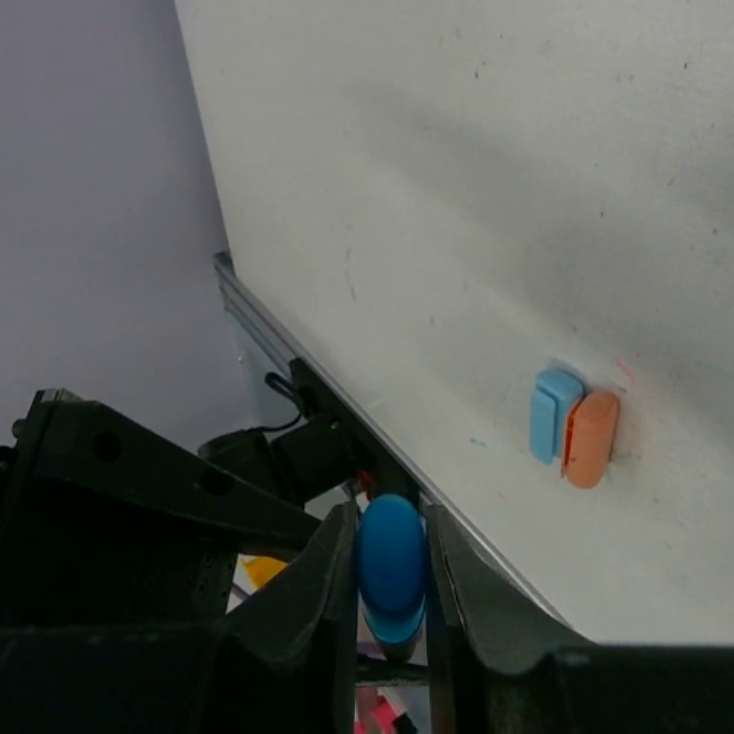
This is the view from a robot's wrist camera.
The true width of the orange marker at column 592, row 421 is 1.9cm.
In camera coordinates, the blue highlighter at column 558, row 390 has a depth of 26.8cm.
Taking its longest dimension, the orange marker at column 592, row 421 measures about 4.4cm.
